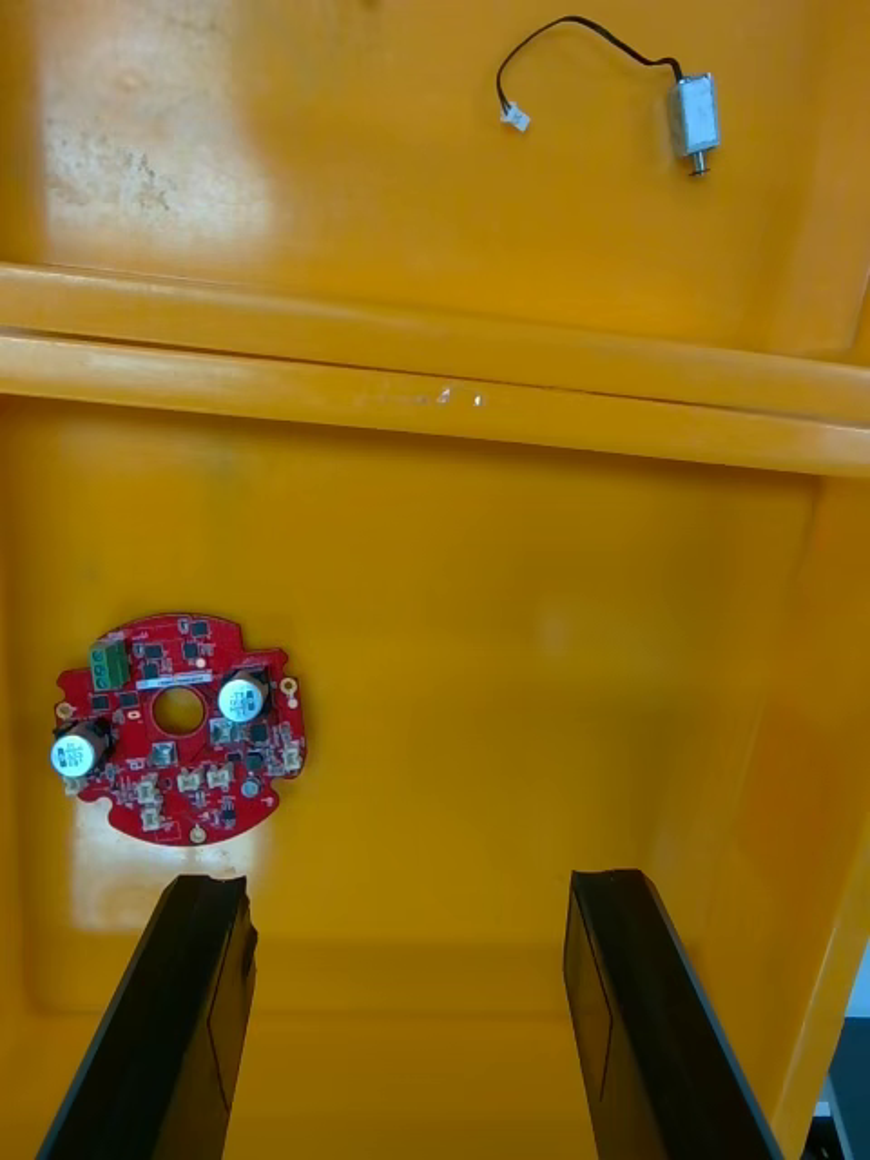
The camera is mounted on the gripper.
- Estimate the camera's range to the round red circuit board at column 178, row 729.
A. 0.078 meters
B. 0.270 meters
C. 0.145 meters
- B. 0.270 meters
- Ignore everything else; how wide is the round red circuit board at column 178, row 729?
A. 0.085 meters
B. 0.044 meters
C. 0.012 meters
D. 0.023 meters
- A. 0.085 meters
